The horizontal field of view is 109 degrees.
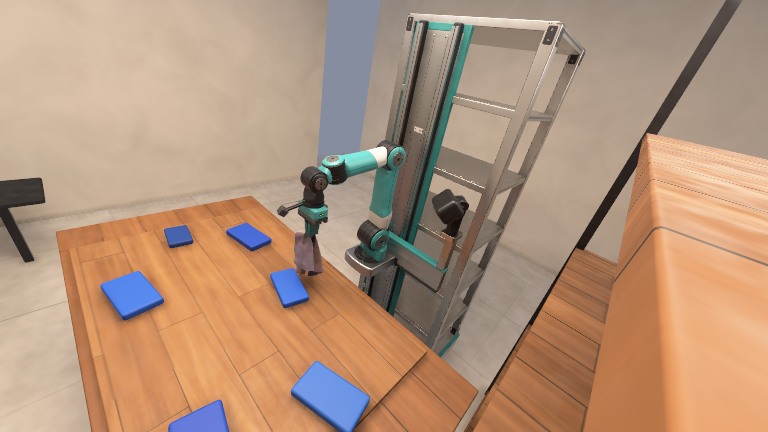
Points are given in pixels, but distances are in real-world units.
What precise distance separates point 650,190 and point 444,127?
933 millimetres

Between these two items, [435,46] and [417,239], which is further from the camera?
[417,239]

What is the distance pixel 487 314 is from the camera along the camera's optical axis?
208.7cm

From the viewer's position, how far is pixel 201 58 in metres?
2.371

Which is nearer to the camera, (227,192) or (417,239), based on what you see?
(417,239)

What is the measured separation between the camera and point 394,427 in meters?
0.688

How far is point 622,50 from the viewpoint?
2.054m

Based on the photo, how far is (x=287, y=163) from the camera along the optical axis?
11.265ft

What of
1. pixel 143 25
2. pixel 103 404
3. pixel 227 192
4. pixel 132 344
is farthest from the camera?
pixel 227 192

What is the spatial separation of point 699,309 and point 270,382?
0.857 meters

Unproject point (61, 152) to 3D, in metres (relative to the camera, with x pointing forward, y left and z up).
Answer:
(2.023, 2.362, 0.465)

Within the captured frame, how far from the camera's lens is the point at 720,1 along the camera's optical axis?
1717 mm

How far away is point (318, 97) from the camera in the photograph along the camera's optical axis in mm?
3344

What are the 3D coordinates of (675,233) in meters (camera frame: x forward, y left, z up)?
(0.081, -0.086, -0.005)

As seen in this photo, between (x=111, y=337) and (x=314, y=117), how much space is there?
3.102m

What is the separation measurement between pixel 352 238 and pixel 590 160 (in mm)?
2184

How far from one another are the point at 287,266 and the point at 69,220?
2.325 meters

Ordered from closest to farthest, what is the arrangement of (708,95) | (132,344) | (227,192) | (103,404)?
(103,404) → (132,344) → (708,95) → (227,192)

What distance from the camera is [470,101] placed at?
3.045ft

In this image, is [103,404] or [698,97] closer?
[103,404]

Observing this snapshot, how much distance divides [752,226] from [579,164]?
280.4cm

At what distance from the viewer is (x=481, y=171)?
1.149 metres

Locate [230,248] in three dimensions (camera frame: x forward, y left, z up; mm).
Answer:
(1137, 632, -134)
